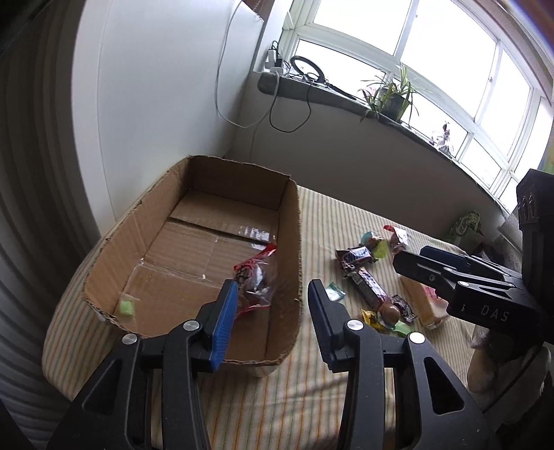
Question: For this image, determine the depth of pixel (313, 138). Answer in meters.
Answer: 0.711 meters

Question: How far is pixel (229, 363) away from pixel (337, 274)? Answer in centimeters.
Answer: 20.7 centimeters

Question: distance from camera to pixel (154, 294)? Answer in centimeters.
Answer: 18.4 centimeters

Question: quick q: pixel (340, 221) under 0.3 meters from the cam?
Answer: no

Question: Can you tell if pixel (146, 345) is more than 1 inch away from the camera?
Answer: yes

